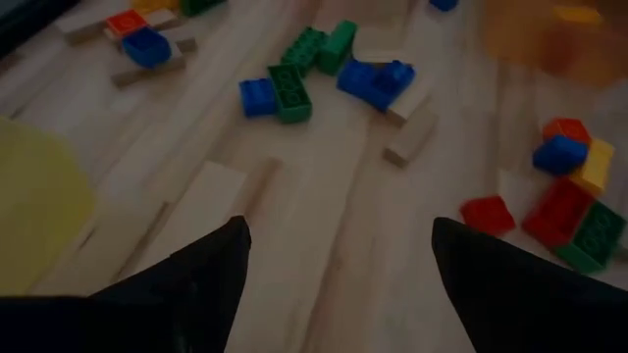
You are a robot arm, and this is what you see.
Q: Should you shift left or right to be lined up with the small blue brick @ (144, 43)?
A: Left
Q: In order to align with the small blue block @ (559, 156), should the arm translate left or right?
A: Right
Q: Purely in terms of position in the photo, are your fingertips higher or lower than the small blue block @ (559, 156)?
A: Lower
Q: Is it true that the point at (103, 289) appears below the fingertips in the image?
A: Yep
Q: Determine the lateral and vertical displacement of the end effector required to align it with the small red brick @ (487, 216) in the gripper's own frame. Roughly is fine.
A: Right 14 cm; down 7 cm
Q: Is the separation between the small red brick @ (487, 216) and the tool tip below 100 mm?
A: Nope
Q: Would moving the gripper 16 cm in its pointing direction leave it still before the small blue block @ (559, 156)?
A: Yep
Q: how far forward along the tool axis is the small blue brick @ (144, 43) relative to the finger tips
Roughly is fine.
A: ~24 cm
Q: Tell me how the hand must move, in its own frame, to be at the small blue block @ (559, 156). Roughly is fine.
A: Right 23 cm; down 3 cm; forward 21 cm
